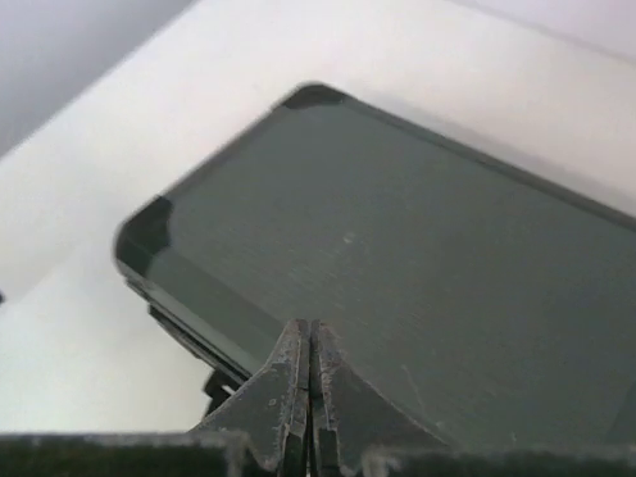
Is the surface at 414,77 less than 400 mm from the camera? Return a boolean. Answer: False
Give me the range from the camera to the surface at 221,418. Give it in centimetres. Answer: Its depth is about 8.1 cm.
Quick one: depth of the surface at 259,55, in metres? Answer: I'd say 0.624 m.
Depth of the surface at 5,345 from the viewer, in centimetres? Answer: I'd say 47.1 cm.
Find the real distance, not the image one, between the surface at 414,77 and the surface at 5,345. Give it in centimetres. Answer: Roughly 45.8 cm.
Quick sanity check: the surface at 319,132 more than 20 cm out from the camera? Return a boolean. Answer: True
